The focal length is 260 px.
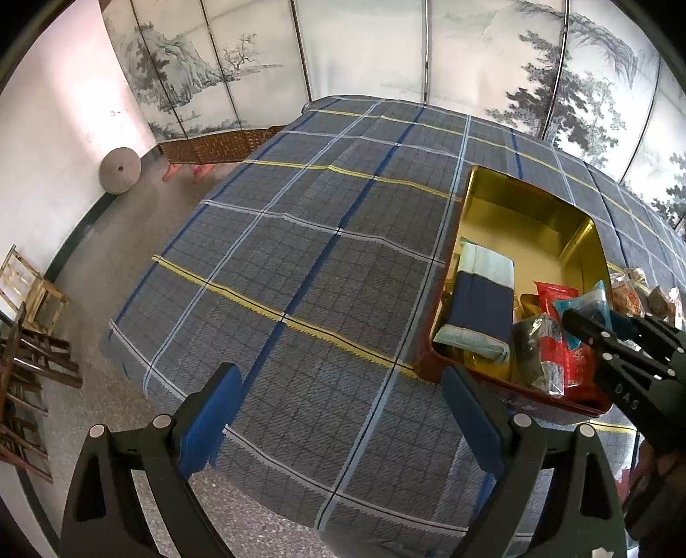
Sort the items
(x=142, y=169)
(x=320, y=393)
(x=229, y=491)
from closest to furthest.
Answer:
(x=320, y=393)
(x=229, y=491)
(x=142, y=169)

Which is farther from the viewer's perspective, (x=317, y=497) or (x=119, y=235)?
(x=119, y=235)

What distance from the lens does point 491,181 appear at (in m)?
0.255

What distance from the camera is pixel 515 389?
0.132 m

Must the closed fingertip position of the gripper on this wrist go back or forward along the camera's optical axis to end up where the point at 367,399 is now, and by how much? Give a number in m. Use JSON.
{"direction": "forward", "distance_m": 0.054}

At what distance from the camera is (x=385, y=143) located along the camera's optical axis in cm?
37.2

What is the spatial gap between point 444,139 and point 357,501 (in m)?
0.501

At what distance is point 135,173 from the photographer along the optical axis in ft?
5.825

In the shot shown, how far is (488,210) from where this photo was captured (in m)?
0.274

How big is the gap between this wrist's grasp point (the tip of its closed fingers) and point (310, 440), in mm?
85

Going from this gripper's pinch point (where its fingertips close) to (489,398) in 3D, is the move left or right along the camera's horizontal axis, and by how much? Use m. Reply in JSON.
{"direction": "right", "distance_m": 0.052}

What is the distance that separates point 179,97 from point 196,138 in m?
0.335

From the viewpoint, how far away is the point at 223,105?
107.8cm

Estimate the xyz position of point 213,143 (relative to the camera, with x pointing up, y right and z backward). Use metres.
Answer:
(0.950, -0.825, -1.354)

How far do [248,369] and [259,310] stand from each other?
0.185ft

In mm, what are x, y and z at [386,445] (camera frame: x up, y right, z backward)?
(-110, 32, -164)

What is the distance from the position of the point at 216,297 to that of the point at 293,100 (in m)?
1.155

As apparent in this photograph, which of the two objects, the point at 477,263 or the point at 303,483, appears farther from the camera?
the point at 477,263

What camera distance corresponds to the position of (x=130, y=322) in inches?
9.36

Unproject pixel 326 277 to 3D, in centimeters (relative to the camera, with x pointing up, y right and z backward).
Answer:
(1.4, -1.4, -24.5)

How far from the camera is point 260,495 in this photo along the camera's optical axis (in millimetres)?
145

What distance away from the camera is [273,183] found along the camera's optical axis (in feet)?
1.104

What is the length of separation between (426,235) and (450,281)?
0.085 m

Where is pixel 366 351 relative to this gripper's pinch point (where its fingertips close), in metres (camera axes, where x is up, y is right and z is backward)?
(-0.012, 0.020, -0.074)

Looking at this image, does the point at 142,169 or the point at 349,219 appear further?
the point at 142,169

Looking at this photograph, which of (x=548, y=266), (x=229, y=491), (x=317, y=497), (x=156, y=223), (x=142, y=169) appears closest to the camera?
(x=317, y=497)

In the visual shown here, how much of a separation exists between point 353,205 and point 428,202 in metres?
0.090
